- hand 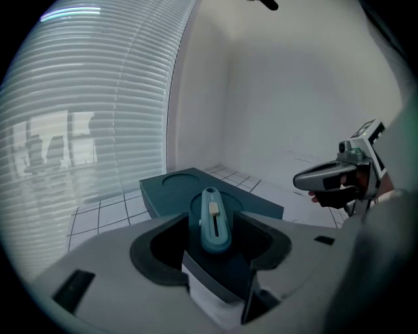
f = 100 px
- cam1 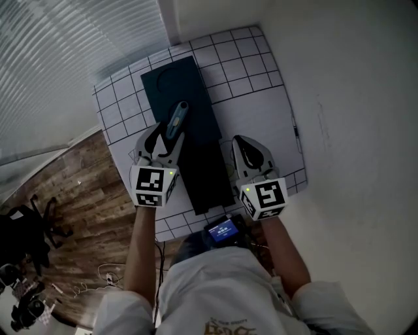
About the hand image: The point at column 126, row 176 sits 235 millimeters from the camera.
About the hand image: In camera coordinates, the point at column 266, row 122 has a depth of 341 millimeters.
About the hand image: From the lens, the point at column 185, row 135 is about 323 millimeters away.
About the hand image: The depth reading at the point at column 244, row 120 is 400 millimeters.
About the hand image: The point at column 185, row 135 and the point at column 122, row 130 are 191 millimeters apart.
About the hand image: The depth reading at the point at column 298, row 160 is 288 millimeters.
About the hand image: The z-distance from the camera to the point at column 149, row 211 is 163 millimeters.
